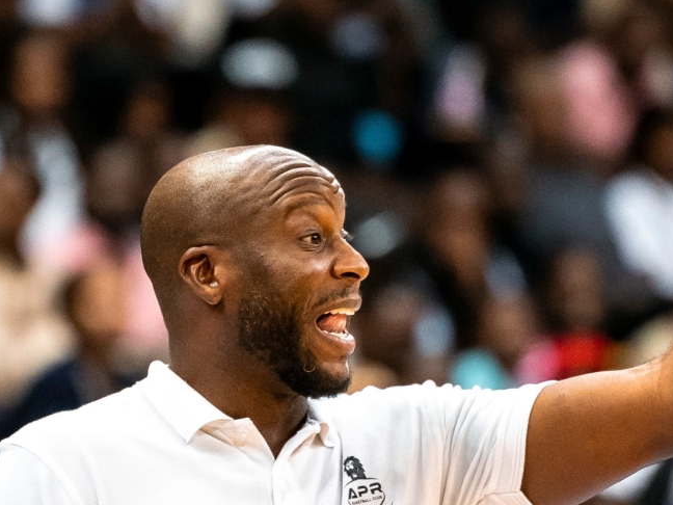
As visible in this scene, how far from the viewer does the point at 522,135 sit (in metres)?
17.8

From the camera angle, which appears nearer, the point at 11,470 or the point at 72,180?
the point at 11,470

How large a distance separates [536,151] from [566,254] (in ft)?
6.30

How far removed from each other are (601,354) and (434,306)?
80 cm

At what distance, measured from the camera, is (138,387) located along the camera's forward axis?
19.0 ft

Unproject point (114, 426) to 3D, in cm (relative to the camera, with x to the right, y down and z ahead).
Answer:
(-37, 29, 549)

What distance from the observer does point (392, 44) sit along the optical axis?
17.7 metres

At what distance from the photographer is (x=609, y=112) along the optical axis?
1843cm

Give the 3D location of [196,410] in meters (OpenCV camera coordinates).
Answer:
(-0.23, 0.27, 5.58)

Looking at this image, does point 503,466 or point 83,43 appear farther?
point 83,43

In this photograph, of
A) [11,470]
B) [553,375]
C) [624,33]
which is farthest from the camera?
[624,33]

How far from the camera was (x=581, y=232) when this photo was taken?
1691 centimetres

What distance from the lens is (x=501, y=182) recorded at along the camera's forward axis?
16.6 metres

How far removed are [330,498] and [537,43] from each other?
13598 mm

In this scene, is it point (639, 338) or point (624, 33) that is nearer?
point (639, 338)

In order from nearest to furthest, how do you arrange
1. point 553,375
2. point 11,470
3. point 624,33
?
point 11,470
point 553,375
point 624,33

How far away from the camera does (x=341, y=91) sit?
1687cm

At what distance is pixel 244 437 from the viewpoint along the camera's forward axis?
18.3 ft

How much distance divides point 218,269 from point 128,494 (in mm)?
537

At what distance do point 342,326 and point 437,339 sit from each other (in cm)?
942

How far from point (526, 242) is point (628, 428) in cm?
1140

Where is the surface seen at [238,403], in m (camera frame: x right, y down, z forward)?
(-0.17, 0.26, 5.68)

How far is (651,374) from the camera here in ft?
17.8
